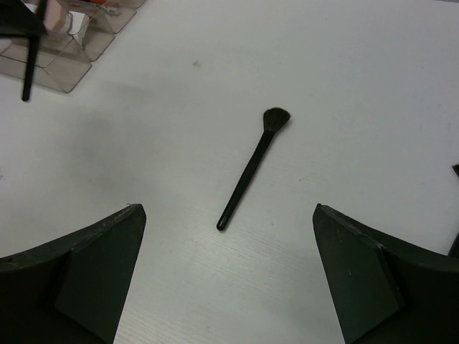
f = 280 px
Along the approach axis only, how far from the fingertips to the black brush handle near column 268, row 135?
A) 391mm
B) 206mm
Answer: B
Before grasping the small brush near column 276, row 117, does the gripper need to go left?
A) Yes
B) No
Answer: B
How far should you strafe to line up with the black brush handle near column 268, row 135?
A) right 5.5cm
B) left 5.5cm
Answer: A
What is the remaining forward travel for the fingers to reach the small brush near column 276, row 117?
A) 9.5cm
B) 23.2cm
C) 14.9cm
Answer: B
